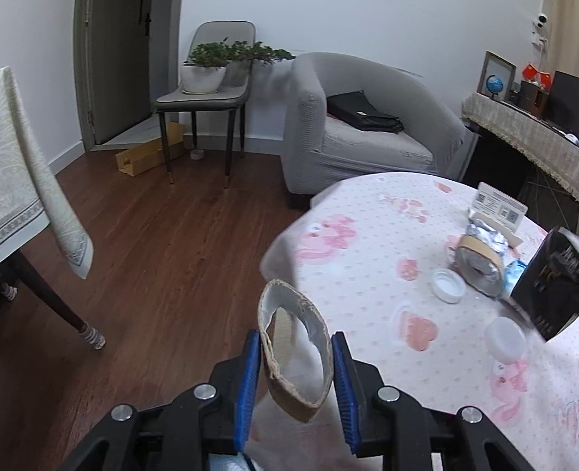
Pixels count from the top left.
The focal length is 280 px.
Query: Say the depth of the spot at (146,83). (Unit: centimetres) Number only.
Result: 221.6
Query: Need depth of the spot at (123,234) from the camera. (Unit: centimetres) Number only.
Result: 100.6
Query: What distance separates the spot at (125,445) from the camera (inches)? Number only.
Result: 1.8
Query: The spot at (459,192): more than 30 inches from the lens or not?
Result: No.
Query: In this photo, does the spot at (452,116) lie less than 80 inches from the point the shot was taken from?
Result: Yes.
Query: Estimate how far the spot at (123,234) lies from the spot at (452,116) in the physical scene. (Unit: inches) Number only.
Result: 55.9
